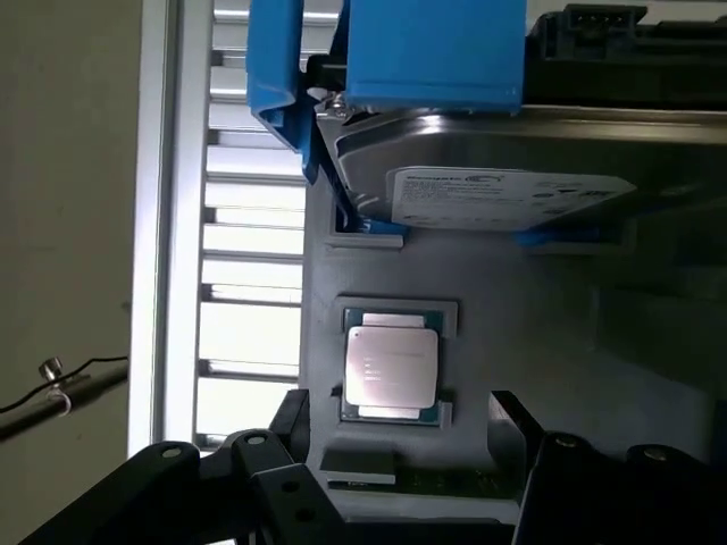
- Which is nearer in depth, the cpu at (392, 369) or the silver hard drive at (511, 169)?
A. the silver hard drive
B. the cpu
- A. the silver hard drive
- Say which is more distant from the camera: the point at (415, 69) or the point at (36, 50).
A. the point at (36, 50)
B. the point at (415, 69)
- A. the point at (36, 50)
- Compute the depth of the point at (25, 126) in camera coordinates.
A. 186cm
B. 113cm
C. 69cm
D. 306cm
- B. 113cm
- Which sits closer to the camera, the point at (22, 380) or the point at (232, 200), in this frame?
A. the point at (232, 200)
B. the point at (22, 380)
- A. the point at (232, 200)
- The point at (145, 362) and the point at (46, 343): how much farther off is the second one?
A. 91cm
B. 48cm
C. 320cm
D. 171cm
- A. 91cm
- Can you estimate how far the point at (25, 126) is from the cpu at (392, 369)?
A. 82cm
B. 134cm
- B. 134cm
